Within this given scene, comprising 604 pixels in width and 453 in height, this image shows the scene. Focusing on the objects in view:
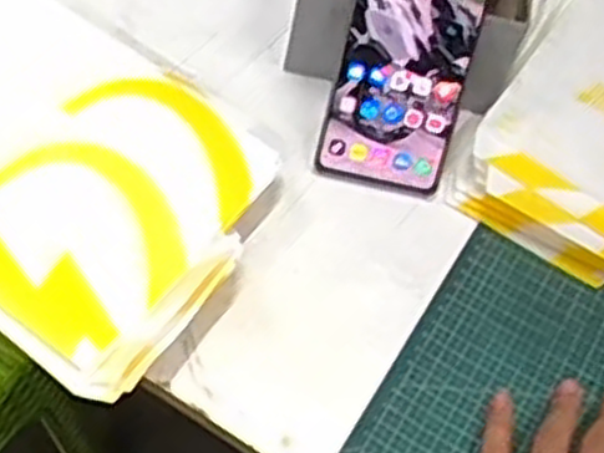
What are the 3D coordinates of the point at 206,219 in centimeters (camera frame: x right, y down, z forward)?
(-5.3, -0.4, 51.7)

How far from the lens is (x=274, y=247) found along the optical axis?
0.552 metres

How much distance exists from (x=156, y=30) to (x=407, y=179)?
19.8cm

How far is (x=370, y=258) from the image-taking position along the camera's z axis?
557mm

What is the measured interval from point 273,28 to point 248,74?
1.81 inches

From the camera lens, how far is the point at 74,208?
0.493 meters

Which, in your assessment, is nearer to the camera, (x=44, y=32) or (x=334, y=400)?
(x=334, y=400)

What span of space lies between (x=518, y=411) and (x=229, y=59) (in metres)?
0.292

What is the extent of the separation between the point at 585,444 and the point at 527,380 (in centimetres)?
5.0

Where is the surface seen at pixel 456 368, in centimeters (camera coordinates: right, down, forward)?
(8.4, 7.8, 52.8)

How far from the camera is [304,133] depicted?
0.593m

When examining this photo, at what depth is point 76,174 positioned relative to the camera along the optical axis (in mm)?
503

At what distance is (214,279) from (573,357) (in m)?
0.209

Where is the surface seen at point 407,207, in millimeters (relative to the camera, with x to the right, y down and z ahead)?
(63, -11, 584)

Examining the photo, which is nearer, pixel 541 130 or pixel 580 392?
pixel 580 392

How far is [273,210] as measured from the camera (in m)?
0.567

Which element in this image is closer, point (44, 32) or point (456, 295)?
point (456, 295)

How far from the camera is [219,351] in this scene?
51.1 centimetres

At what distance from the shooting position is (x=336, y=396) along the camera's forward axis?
0.507 metres

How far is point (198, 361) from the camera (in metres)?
0.508

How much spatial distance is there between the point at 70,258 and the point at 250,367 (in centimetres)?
11.2
